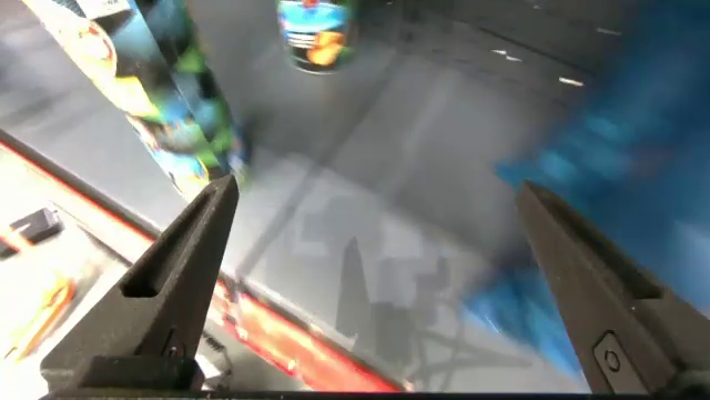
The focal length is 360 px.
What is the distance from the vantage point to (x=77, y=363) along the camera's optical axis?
0.201 ft

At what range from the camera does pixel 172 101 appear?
0.203 meters

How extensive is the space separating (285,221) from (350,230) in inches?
2.17

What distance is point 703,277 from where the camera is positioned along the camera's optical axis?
0.543 ft

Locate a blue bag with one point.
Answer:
[621,200]

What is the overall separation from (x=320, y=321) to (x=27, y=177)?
29.6 centimetres

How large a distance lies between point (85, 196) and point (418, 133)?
311 millimetres

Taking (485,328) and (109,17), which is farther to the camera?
(485,328)

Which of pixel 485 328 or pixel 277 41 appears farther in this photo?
pixel 277 41

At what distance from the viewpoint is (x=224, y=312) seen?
0.288 m

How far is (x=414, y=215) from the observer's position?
0.318 meters

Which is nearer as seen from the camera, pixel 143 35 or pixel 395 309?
pixel 143 35

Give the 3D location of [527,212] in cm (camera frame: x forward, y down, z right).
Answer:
(11.5, 0.4, 5.6)

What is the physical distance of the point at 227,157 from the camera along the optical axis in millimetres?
272

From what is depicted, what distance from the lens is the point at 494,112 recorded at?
1.237ft

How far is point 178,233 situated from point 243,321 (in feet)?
0.697

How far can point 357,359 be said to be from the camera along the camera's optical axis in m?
0.259

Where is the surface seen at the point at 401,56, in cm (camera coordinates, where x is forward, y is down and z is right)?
(40.3, -16.0, 5.3)
